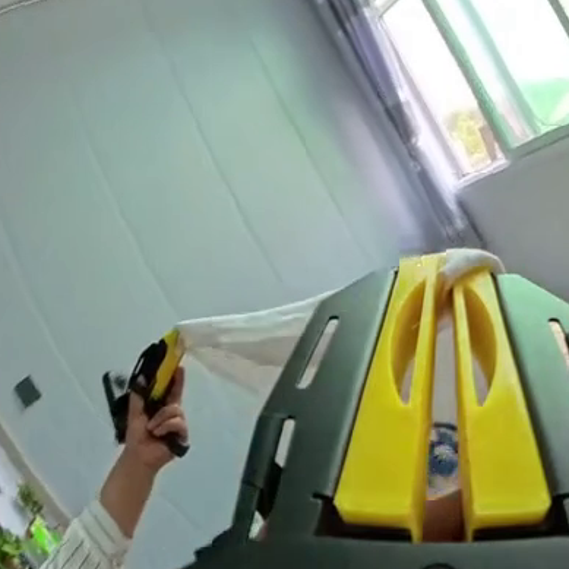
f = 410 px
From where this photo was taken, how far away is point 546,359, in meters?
Roughly 0.070m.

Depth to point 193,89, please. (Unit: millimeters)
Roughly 2212mm.

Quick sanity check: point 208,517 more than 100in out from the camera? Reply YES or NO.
NO.

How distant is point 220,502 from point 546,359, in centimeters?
Roughly 215.0cm.

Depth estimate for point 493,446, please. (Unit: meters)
Roughly 0.061m.

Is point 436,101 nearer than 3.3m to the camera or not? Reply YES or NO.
YES.

